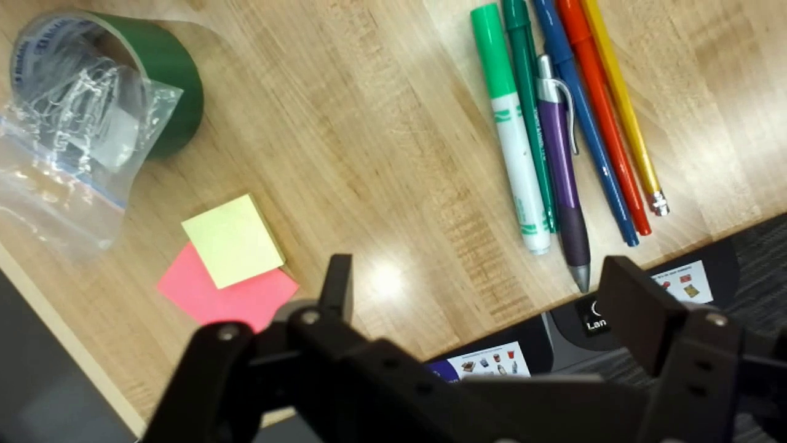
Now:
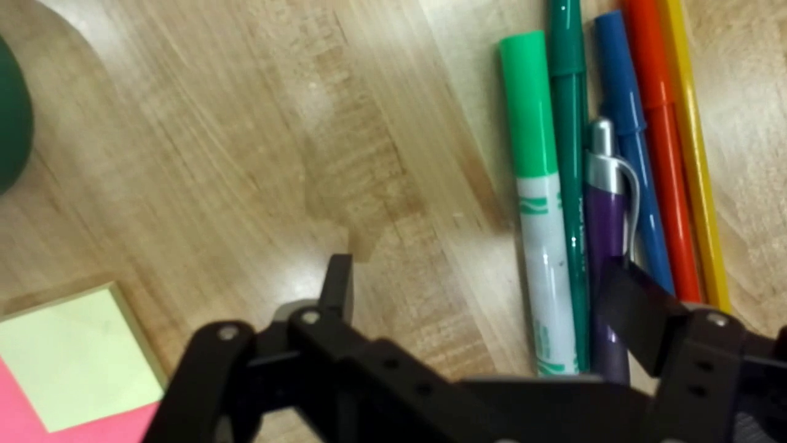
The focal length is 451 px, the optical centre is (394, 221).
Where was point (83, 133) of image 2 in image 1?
[230, 100]
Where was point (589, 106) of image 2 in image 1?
[534, 48]
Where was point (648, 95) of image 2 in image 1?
[572, 34]
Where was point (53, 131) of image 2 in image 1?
[214, 102]
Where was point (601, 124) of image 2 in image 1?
[542, 58]
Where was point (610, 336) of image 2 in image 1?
[570, 203]
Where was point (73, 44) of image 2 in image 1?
[223, 49]
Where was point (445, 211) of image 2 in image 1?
[449, 128]
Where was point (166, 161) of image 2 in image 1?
[277, 113]
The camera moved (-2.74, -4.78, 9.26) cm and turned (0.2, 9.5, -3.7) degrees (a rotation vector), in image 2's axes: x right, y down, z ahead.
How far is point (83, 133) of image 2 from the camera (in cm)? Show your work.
Match in image 1: (230, 100)
Lens distortion: small
With the camera's turn undone = (230, 100) rotated by (-0.2, -9.5, 3.7) degrees = (148, 79)
Disparity in x = 148 − 83 = 65 px
Pixels from centre = 148 − 394 = -246 px
Depth = (focal length × move right − pixels from centre × move ahead) / disparity = (451 × (-2.74) − (-246) × 9.26) / 65 = (-1235.74 − (-2277.96)) / 65 = 1042.22 / 65 = 16.0 cm
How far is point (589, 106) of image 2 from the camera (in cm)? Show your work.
Match in image 1: (534, 48)
Lens distortion: small
With the camera's turn undone = (534, 48) rotated by (-0.2, -9.5, 3.7) degrees = (465, 63)
Disparity in x = 465 − 589 = -124 px
Pixels from centre = 465 − 394 = 71 px
Depth = (focal length × move right − pixels from centre × move ahead) / disparity = (451 × (-2.74) − 71 × 9.26) / (-124) = (-1235.74 − 657.46) / (-124) = -1893.2 / (-124) = 15.3 cm
